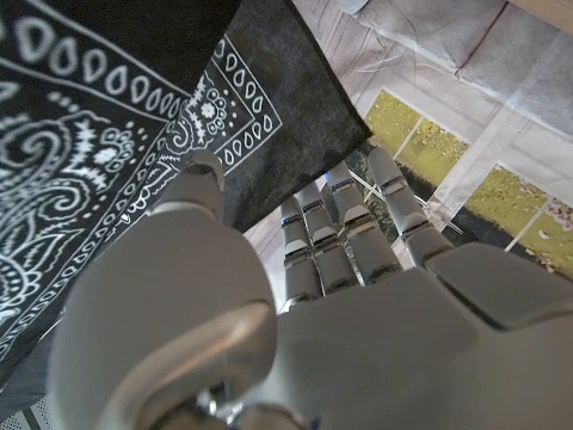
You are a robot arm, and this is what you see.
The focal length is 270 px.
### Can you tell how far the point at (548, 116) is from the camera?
Roughly 313 millimeters

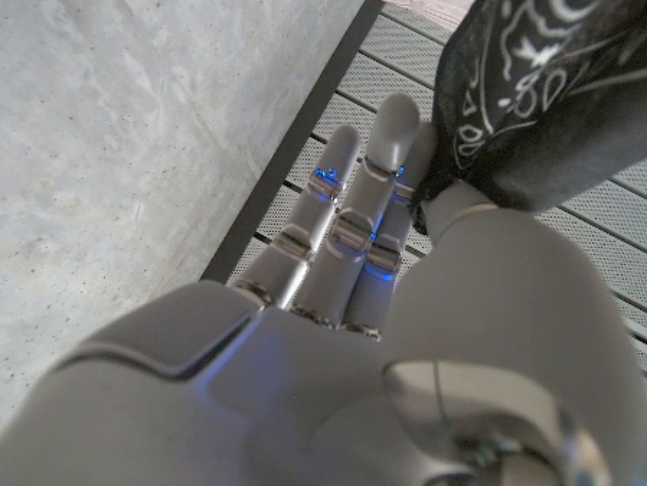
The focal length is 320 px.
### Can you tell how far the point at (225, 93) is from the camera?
Roughly 841 millimeters

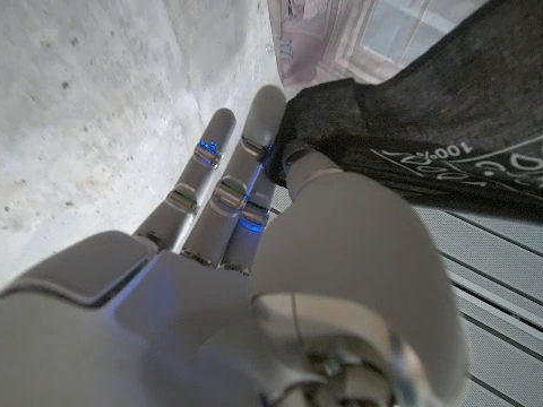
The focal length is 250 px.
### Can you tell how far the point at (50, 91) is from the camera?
Roughly 326 millimeters

